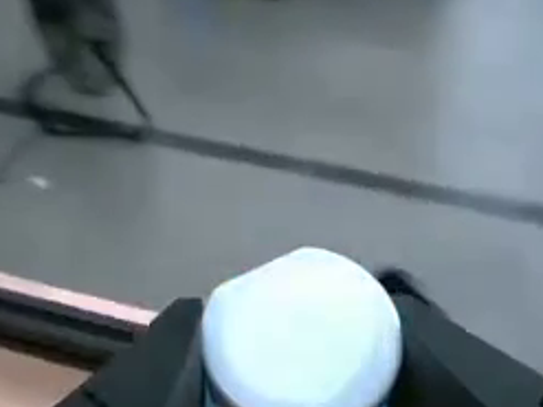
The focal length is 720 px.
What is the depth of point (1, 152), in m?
1.899
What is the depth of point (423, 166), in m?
1.926
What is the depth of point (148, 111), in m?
2.076
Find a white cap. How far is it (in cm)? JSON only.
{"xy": [300, 324], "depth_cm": 9.4}
